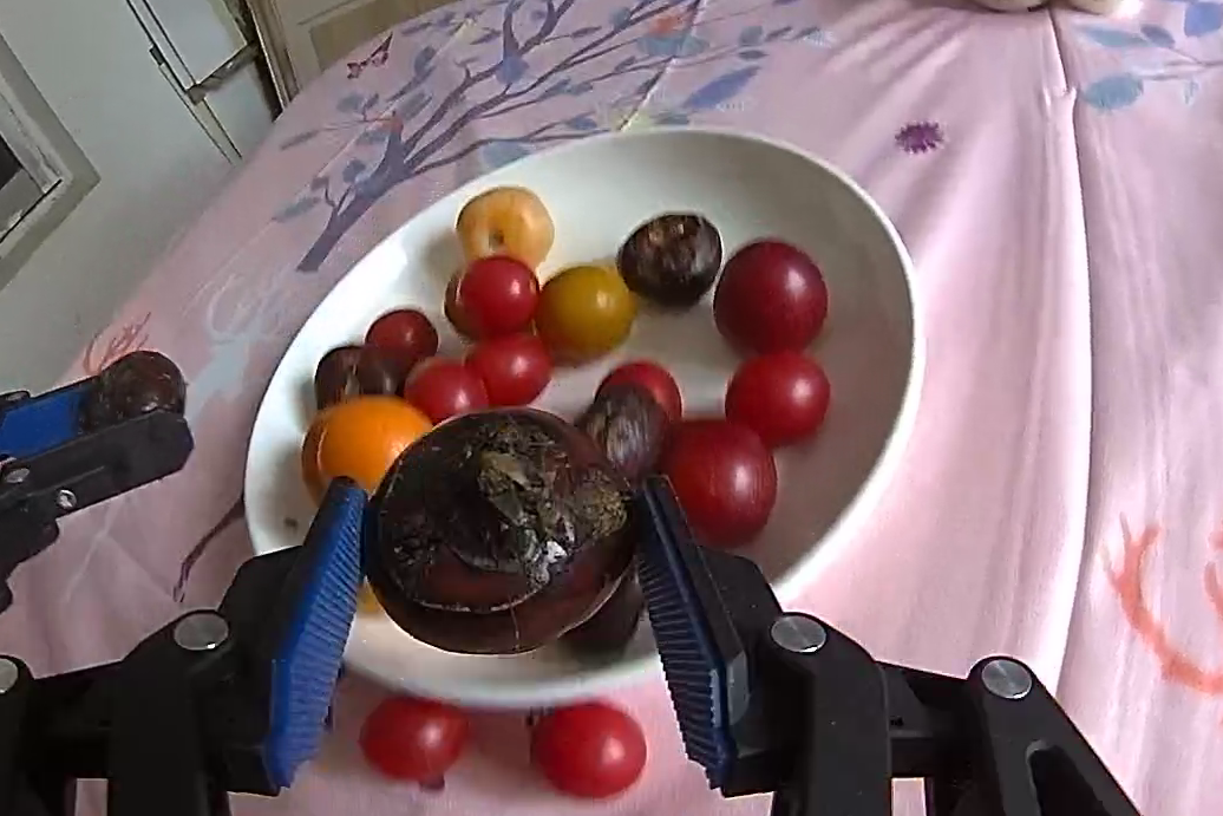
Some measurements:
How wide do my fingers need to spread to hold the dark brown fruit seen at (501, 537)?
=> 0.043 meters or so.
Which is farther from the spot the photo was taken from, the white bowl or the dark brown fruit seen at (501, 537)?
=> That's the white bowl.
